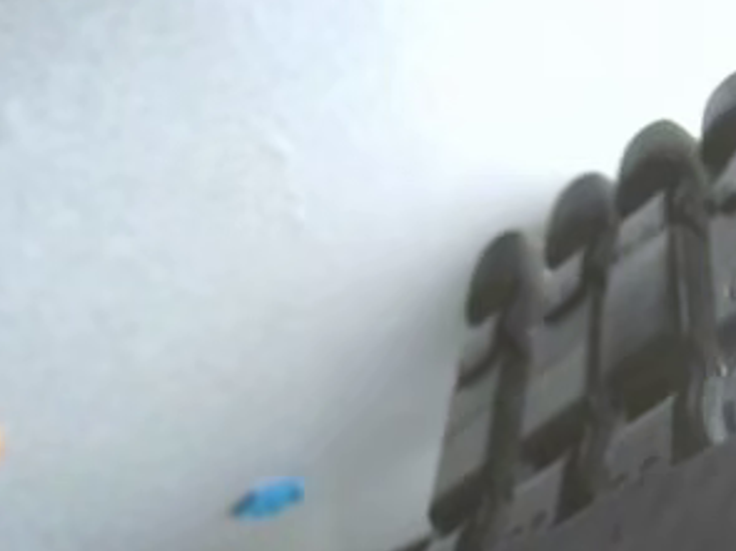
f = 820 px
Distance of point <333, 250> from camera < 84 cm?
Yes.

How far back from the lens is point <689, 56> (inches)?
Around 14.1 in.

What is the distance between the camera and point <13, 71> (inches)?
About 9.7 in.

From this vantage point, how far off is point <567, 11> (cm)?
Close to 30.8 cm.

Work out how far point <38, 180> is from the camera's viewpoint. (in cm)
28.3 cm.

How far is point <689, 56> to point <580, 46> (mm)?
Around 66 mm.

